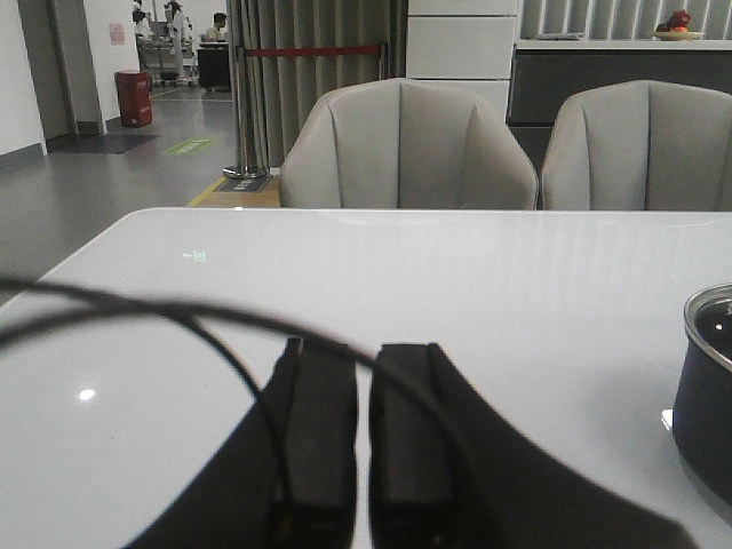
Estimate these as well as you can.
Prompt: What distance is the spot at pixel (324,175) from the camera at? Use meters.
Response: 1.043 metres

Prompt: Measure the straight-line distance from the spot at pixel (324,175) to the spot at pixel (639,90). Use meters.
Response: 0.645 metres

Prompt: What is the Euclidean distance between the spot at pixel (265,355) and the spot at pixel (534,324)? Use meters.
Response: 0.253 metres

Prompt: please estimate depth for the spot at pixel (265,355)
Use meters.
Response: 0.487 metres

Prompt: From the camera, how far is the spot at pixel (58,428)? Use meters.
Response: 0.402 metres

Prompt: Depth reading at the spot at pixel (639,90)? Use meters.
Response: 1.120 metres

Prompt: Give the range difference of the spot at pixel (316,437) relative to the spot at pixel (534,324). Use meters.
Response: -0.450 metres

